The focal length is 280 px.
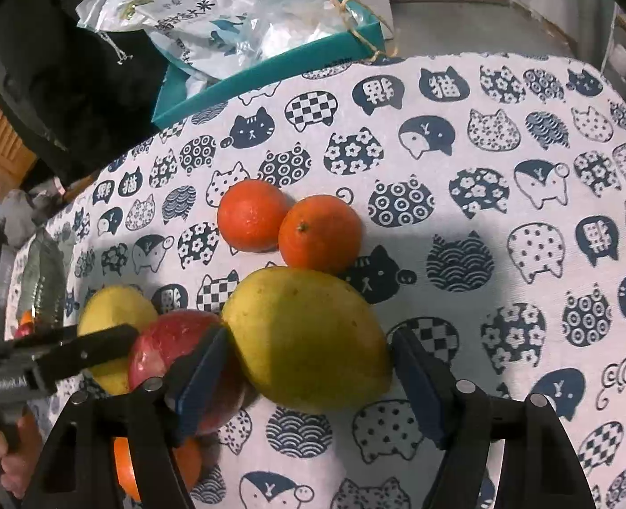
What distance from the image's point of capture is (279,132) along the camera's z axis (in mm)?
200

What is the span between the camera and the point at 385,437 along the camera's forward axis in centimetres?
11.8

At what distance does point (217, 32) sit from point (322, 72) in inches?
10.26

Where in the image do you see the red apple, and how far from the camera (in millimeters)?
(163, 337), 116 millimeters

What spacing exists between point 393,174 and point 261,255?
0.102 metres

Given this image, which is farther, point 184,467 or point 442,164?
point 442,164

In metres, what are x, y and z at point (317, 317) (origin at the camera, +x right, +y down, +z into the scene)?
(0.002, 0.024, 0.103)

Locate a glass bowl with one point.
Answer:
(42,280)

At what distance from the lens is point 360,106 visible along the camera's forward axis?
181 mm

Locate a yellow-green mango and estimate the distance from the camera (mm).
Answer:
[306,338], 100 mm

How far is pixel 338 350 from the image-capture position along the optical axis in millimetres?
99

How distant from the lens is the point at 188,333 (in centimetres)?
12.0

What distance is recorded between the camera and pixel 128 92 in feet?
1.367

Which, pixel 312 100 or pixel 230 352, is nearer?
pixel 230 352

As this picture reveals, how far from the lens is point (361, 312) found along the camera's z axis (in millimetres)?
110

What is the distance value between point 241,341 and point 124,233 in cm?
20.7

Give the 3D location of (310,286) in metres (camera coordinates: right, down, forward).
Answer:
(-0.001, 0.013, 0.112)

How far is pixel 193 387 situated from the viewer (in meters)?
0.075

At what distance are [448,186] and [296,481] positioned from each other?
19.9 centimetres

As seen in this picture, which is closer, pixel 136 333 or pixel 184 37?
pixel 136 333
